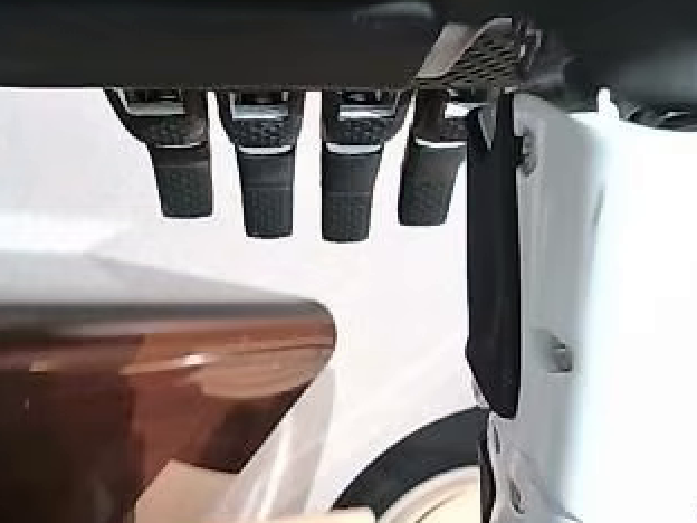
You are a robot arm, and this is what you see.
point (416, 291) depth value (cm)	117.8
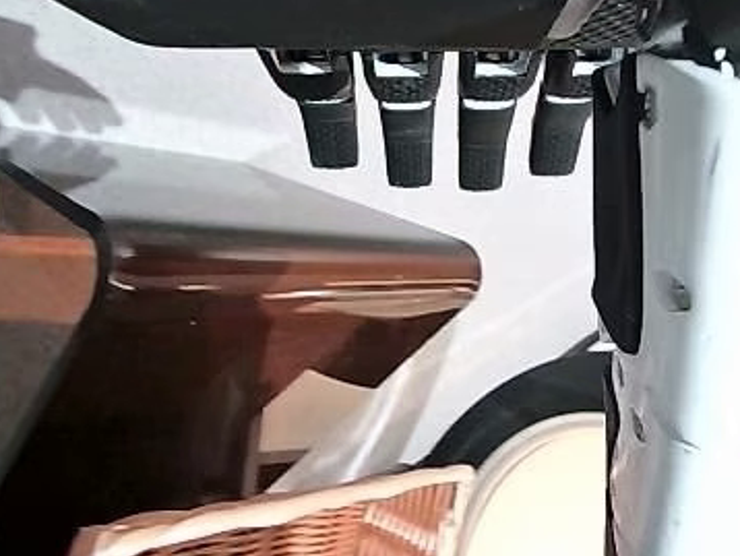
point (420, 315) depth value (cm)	50.4
